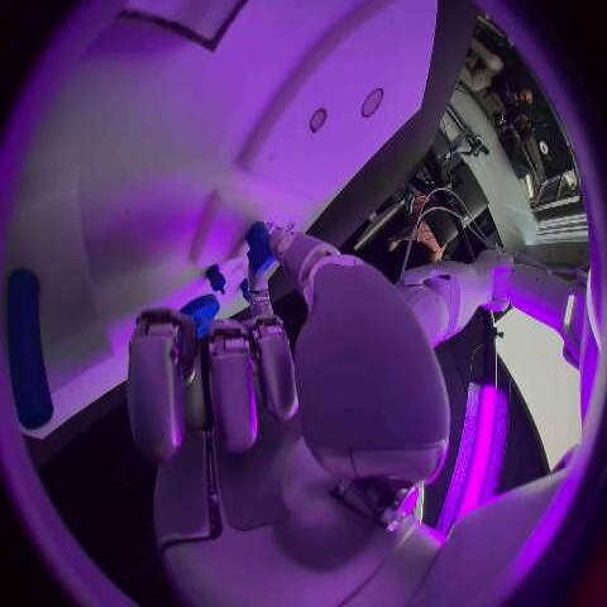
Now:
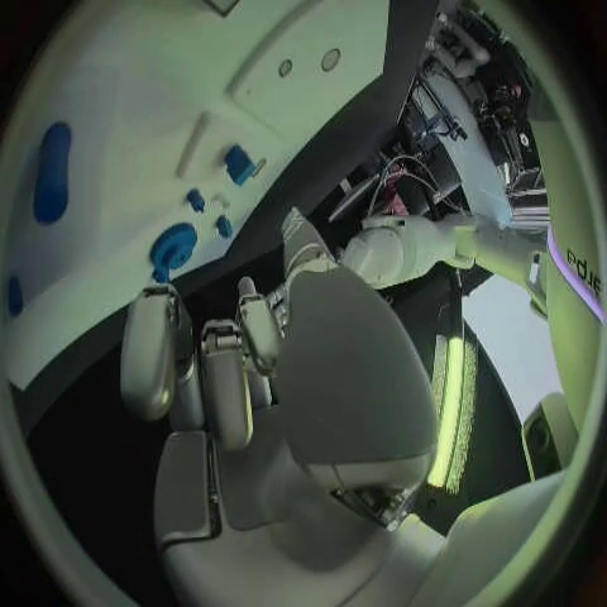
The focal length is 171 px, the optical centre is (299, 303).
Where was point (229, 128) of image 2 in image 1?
[247, 203]
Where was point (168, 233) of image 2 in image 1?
[188, 307]
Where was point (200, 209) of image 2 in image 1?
[221, 287]
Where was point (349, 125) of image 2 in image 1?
[381, 167]
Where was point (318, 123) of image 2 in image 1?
[349, 173]
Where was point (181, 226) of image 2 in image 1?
[202, 301]
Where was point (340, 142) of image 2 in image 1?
[371, 184]
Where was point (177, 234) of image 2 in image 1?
[198, 309]
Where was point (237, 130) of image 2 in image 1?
[257, 203]
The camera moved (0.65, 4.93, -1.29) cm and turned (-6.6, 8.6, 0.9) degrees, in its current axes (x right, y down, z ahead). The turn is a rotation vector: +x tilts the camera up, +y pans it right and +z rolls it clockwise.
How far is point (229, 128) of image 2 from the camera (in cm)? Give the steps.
In image 1: (247, 203)
Lens distortion: too large to triangulate
Depth by eye ≈ 10.3 cm
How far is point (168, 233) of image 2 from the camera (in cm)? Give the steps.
In image 1: (188, 307)
Lens distortion: too large to triangulate
Depth by eye ≈ 14.5 cm
